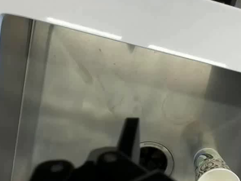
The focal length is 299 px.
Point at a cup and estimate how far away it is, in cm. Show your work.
Position in the image: (211, 170)
Edge pixels: (194, 173), (232, 171)
Size in pixels = √((232 - 194)² + (173 - 171)²) = 38 px
Physical size ≈ 7.4 cm
Depth = focal length × physical size / size in pixels = 299 × 7.4 / 38 = 58.2 cm
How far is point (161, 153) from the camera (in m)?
0.678
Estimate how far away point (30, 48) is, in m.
0.568
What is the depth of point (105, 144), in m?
0.649
